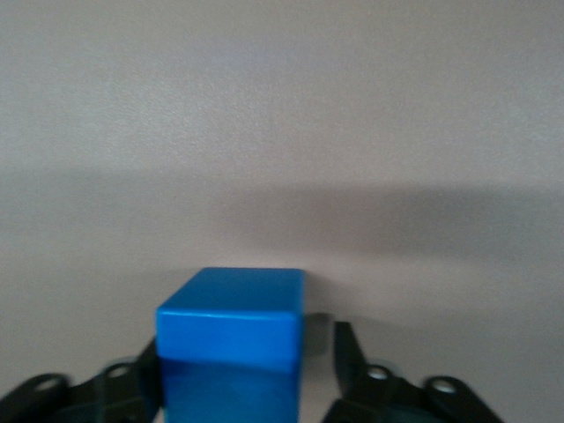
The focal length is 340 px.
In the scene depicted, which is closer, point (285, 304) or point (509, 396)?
point (285, 304)

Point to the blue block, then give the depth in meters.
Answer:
(231, 344), 0.116 meters

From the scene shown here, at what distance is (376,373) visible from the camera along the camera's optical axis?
110mm

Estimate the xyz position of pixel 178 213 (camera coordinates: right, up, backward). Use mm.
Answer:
(-49, 0, -159)

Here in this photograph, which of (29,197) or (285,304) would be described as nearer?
(285,304)

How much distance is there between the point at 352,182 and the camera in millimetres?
150

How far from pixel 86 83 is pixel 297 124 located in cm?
9.9

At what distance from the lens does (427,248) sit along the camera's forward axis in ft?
0.493

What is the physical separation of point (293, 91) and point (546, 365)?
0.167 metres

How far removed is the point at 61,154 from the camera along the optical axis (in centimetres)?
16.1

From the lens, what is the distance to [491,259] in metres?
0.148

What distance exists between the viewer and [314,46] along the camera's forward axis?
0.469 ft

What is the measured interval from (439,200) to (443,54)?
60 millimetres

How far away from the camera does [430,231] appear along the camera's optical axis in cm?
14.9

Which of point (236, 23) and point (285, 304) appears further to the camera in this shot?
point (236, 23)

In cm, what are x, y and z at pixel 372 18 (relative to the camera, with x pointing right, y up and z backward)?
(3.6, 8.0, -13.9)

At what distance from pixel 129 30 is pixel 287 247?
12.0 cm

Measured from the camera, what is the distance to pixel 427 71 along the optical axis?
140 millimetres
